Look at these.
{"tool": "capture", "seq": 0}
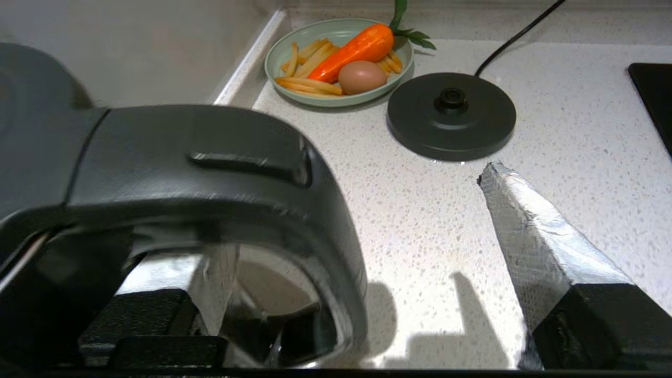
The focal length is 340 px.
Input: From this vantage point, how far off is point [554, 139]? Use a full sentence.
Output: The camera is separated from point [554, 139] by 14.5 in.
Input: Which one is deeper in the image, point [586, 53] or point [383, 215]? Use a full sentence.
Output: Of the pair point [383, 215] and point [586, 53], the one farther out is point [586, 53].
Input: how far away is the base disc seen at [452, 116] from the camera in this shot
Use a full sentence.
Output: The base disc seen at [452, 116] lies at roughly 14.8 in from the camera.
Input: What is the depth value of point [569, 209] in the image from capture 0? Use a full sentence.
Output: The distance from the camera to point [569, 209] in the image from capture 0 is 12.4 in.
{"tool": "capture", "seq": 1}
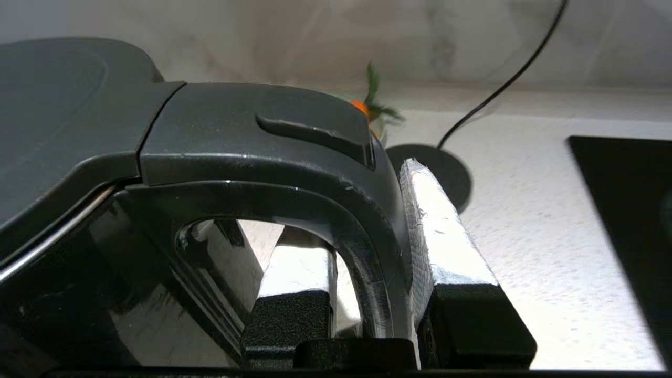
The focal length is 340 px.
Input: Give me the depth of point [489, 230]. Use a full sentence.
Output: The depth of point [489, 230] is 15.9 in.
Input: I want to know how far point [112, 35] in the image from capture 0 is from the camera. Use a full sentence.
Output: The depth at point [112, 35] in the image from capture 0 is 10.1 in.
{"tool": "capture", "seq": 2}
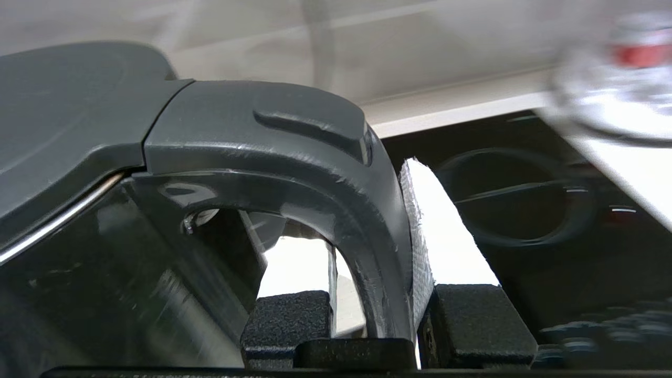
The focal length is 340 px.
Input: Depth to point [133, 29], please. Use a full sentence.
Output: The camera sees point [133, 29] at a depth of 19.6 in.
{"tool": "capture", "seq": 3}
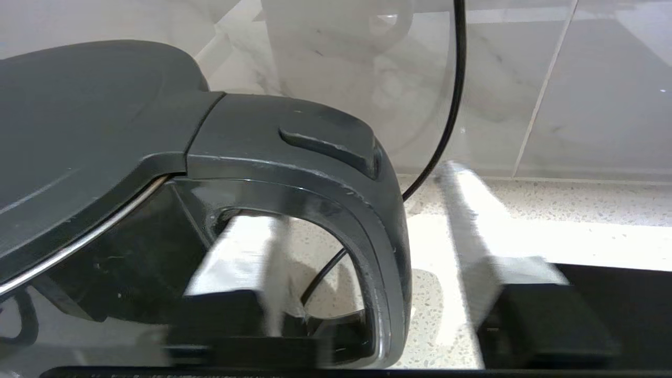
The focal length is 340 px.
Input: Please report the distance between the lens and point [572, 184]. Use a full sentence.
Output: The camera sees point [572, 184] at a depth of 13.3 in.
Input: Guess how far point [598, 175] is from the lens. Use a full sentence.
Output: From the lens, point [598, 175] is about 13.1 in away.
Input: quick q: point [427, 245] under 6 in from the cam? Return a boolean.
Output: false
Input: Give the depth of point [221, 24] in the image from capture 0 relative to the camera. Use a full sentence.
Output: The distance between the camera and point [221, 24] in the image from capture 0 comes out to 15.4 in.
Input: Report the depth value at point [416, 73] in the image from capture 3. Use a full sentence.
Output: Looking through the camera, point [416, 73] in the image from capture 3 is about 11.3 in away.
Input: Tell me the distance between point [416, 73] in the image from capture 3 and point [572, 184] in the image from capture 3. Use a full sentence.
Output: The distance of point [416, 73] in the image from capture 3 from point [572, 184] in the image from capture 3 is about 7.8 in.
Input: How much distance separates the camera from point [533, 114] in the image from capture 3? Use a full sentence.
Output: Looking through the camera, point [533, 114] in the image from capture 3 is about 11.8 in away.
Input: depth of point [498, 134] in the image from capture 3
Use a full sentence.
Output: Seen from the camera, point [498, 134] in the image from capture 3 lies at a depth of 12.5 in.
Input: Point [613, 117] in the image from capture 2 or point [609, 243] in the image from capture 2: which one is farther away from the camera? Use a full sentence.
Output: Given point [613, 117] in the image from capture 2 and point [609, 243] in the image from capture 2, the farther one from the lens is point [613, 117] in the image from capture 2.
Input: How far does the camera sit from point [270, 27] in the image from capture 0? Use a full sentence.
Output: The distance from the camera to point [270, 27] in the image from capture 0 is 19.3 in.
